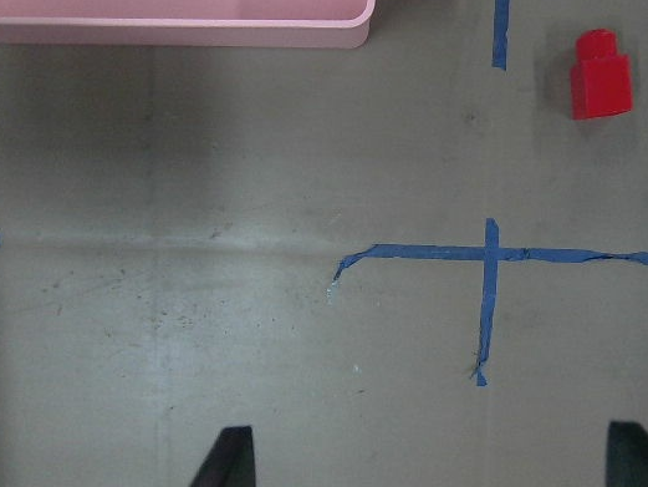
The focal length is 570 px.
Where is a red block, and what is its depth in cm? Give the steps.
Pixel: (602, 76)
Edges: (597, 29), (603, 116)
Size in the image = sqrt((603 - 597)**2 + (116 - 29)**2) = 87 px
Physical size ~ 6.0 cm
Depth = focal length * physical size / size in the image = 570 * 6.0 / 87 = 39.3 cm
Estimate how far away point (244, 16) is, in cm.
41.3
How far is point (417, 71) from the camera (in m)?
0.417
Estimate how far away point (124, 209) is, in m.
0.432
